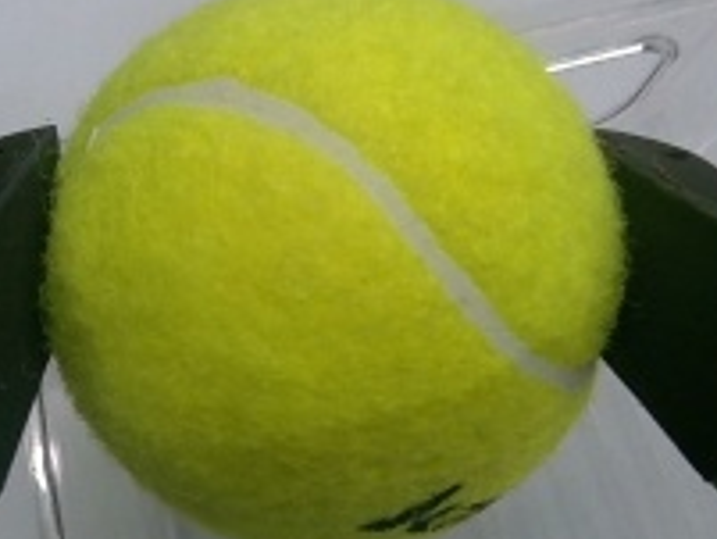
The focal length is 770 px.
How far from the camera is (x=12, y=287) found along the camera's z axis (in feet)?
0.279

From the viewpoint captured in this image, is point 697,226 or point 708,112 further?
point 708,112

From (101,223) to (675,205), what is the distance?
0.065m

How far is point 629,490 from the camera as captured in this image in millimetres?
183

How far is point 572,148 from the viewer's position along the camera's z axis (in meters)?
0.089

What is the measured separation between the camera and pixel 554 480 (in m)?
0.183

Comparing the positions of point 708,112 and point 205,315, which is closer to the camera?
point 205,315

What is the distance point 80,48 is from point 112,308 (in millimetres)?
157

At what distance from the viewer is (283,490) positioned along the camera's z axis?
8.3 centimetres

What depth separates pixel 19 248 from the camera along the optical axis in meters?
0.087

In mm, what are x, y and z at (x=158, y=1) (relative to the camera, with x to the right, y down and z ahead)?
(-59, -79, 220)

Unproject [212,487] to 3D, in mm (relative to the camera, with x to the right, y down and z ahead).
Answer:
(-16, 24, 85)

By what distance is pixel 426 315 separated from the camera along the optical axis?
0.078 metres

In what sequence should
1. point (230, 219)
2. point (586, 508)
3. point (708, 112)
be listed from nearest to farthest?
point (230, 219) < point (586, 508) < point (708, 112)

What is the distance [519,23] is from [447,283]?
16.7 cm

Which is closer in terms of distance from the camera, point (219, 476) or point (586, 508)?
point (219, 476)

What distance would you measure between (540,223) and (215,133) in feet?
0.115

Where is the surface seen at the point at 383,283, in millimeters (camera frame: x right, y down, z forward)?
(2, 1, 77)

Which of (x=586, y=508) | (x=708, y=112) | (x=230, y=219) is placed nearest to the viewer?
(x=230, y=219)

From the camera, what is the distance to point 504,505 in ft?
0.591

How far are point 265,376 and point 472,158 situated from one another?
30 millimetres

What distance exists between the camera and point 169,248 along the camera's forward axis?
7.8cm
